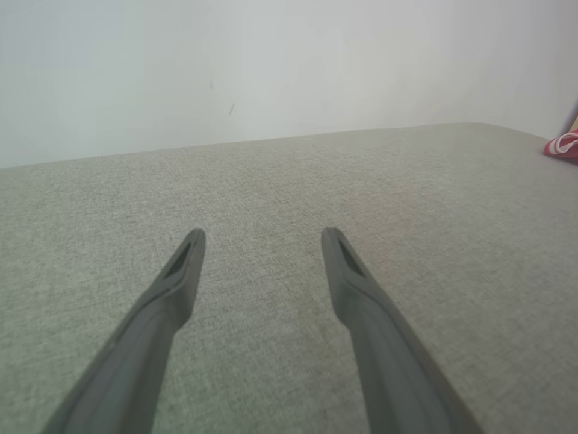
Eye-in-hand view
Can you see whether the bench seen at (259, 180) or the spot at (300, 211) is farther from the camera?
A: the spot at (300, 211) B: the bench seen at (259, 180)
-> B
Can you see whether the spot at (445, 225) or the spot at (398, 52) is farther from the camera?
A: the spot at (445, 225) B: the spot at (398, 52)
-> B
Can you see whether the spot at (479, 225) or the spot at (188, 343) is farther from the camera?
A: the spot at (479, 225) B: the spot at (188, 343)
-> A
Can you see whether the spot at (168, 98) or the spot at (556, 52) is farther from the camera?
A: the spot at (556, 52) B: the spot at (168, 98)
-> A
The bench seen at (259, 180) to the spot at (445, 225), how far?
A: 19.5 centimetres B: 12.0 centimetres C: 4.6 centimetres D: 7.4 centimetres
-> B
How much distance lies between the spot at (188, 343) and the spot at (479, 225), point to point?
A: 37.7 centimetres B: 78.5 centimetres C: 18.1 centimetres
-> C
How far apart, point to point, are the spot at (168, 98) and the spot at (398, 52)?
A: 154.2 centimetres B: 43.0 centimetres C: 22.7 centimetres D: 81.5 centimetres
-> B
